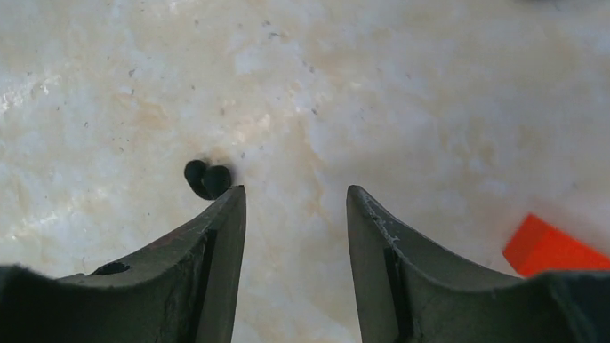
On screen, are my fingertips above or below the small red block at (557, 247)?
above
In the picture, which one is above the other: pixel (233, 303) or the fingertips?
the fingertips
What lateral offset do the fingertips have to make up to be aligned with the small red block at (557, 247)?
right: 10.9 centimeters
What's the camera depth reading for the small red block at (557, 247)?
16.0 centimeters
